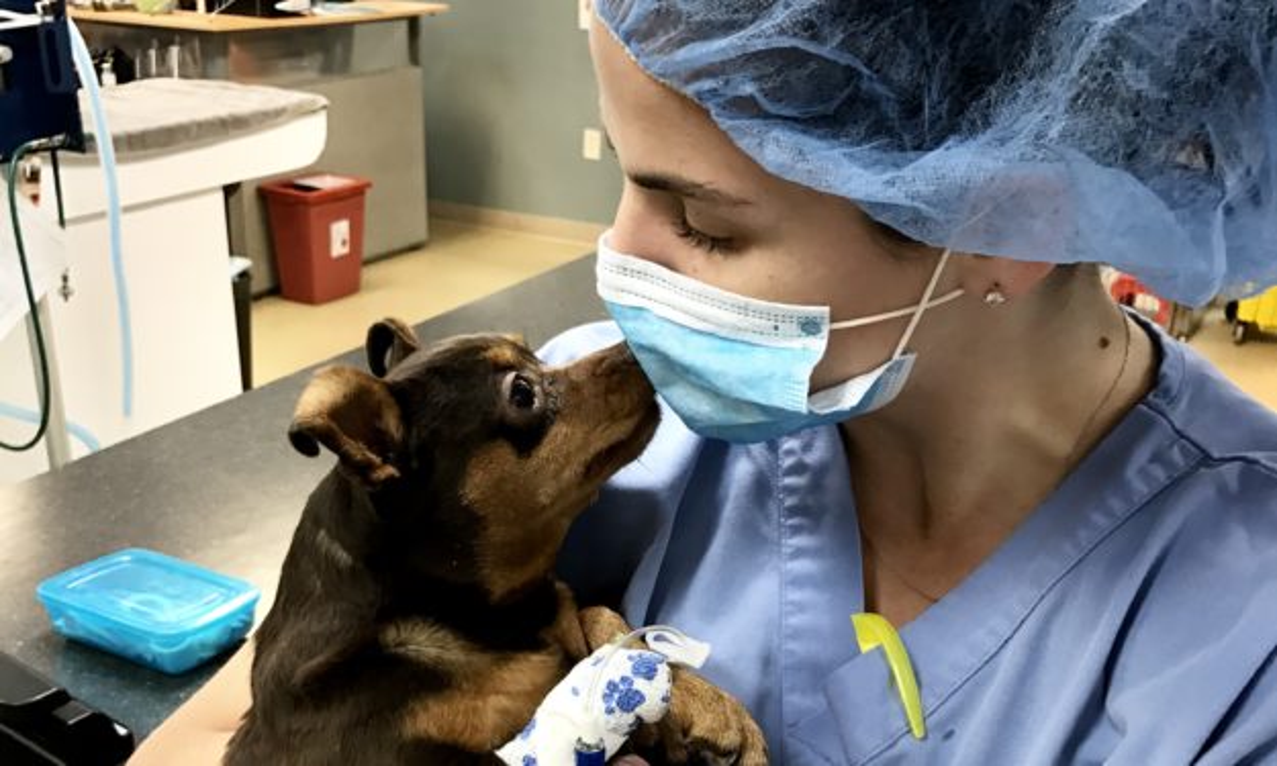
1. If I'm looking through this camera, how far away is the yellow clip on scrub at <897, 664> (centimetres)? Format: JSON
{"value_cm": 66.0}
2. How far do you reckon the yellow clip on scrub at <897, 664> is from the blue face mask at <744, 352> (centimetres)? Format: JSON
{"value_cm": 12.4}
